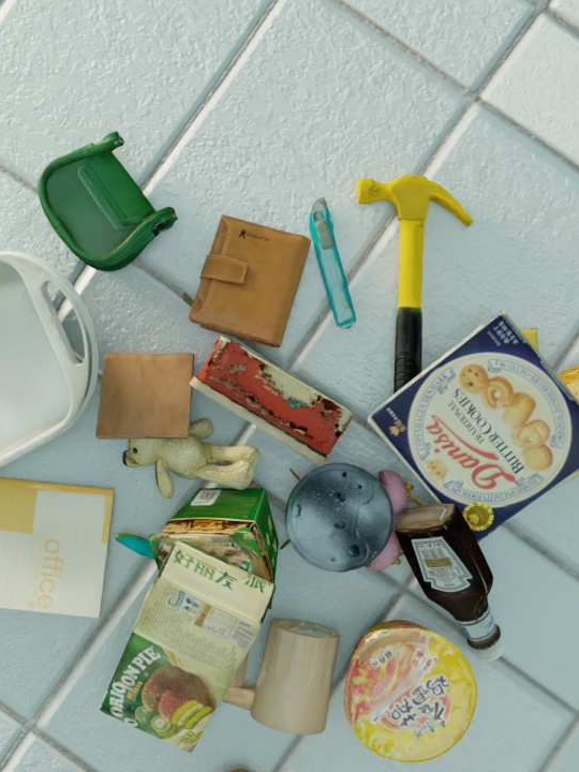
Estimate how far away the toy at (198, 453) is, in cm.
106.7
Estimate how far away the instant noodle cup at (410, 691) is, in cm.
105.7
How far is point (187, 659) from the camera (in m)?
0.989
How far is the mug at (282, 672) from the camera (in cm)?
108.1
